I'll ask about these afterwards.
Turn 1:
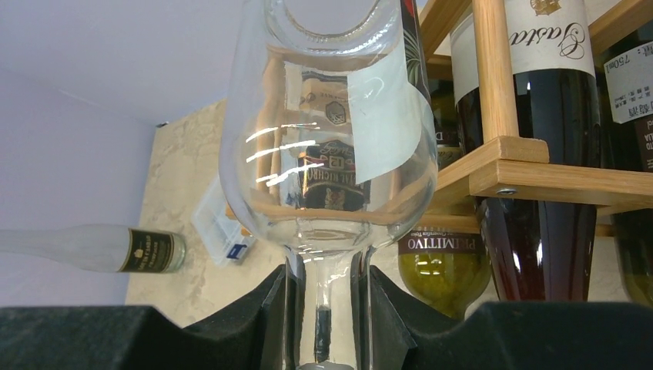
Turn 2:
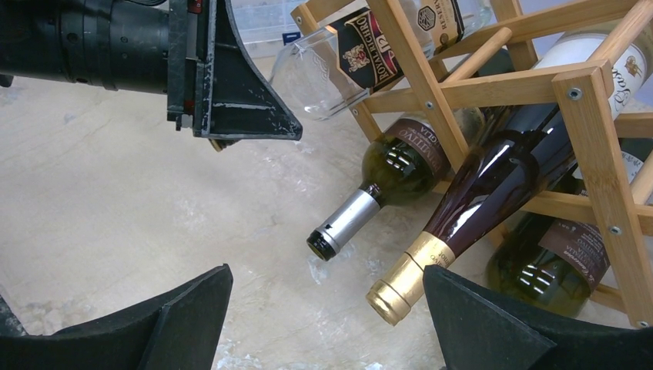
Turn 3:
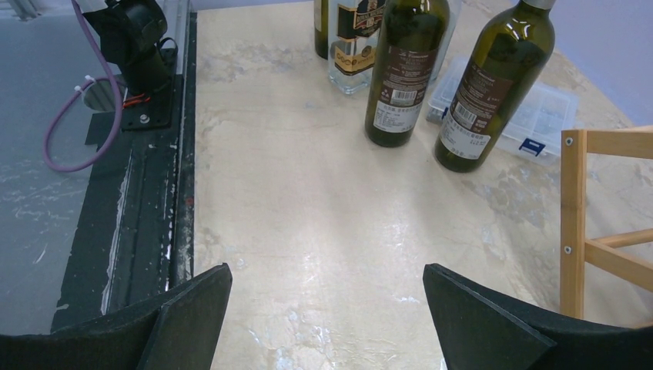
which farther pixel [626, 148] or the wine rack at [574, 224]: The wine rack at [574, 224]
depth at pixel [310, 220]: 17 inches
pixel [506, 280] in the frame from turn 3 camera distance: 15 inches
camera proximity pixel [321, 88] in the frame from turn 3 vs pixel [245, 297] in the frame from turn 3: Pixel [245, 297] in the frame from turn 3
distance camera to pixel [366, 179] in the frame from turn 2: 13 inches
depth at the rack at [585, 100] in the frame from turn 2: 7 inches
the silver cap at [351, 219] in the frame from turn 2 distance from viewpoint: 12 inches
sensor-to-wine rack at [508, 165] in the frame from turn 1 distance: 5 inches
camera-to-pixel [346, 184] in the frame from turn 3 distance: 18 inches
